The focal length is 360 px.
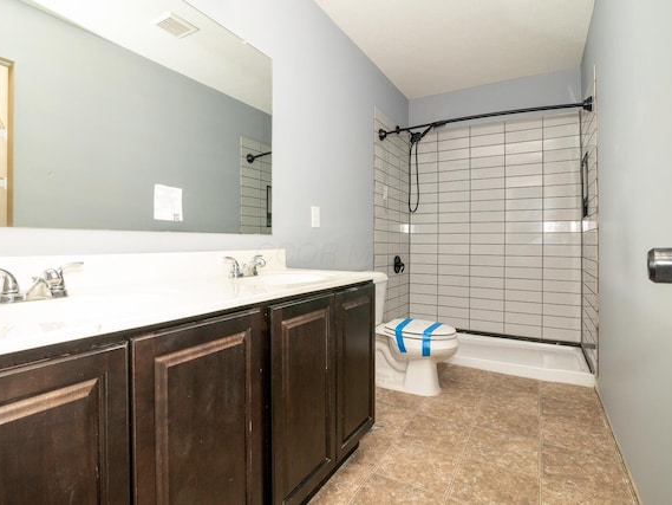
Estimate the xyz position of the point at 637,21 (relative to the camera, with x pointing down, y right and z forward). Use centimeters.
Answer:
(-81, 106, 129)

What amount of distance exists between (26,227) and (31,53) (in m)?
0.48

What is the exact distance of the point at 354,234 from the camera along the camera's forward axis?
2.53 m

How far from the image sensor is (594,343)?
7.56 feet

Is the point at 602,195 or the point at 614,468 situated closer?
the point at 614,468

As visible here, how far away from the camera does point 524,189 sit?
122 inches

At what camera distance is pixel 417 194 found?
349cm

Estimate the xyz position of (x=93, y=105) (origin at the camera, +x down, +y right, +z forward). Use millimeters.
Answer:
(-458, -757, 1108)

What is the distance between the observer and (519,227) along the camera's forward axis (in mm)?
3125

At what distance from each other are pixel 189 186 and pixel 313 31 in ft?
4.23

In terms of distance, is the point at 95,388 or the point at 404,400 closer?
the point at 95,388

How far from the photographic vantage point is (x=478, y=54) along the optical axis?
2.69 m

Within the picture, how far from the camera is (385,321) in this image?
2.98m

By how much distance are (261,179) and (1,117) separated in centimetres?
94

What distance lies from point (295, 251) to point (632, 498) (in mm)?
1691

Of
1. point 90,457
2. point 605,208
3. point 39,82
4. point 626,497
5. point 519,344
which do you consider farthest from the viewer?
point 519,344

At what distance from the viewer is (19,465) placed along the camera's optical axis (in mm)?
546

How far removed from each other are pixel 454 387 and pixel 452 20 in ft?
7.63

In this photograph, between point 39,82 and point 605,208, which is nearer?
point 39,82

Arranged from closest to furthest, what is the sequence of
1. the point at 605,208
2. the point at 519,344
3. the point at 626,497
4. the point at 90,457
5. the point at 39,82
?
the point at 90,457 < the point at 39,82 < the point at 626,497 < the point at 605,208 < the point at 519,344

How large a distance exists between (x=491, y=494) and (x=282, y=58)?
214cm

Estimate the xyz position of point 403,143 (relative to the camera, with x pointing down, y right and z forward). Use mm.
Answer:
(-1016, 629, 3370)

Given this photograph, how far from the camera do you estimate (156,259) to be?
122 cm
